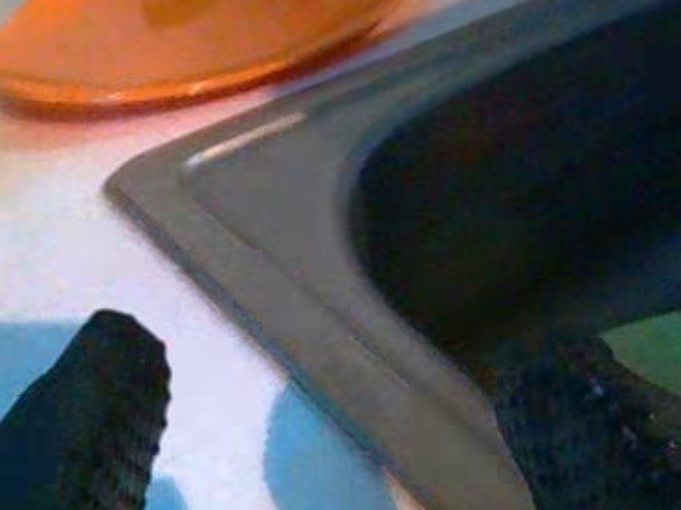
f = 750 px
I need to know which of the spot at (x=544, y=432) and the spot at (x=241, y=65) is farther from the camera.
spot at (x=241, y=65)
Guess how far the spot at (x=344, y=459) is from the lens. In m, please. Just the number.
0.164
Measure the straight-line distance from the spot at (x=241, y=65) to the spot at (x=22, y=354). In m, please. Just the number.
0.176
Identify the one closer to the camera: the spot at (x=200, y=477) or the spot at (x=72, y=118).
spot at (x=200, y=477)
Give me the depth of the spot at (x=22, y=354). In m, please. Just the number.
0.213
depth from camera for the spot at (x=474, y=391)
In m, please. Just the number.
0.173
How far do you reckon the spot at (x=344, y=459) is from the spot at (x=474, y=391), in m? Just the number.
0.035
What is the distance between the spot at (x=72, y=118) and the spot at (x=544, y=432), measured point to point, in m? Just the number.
0.318
